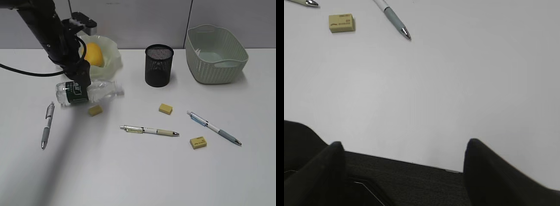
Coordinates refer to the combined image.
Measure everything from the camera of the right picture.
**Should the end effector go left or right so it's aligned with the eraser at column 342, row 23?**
left

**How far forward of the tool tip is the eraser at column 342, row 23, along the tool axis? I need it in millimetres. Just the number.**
249

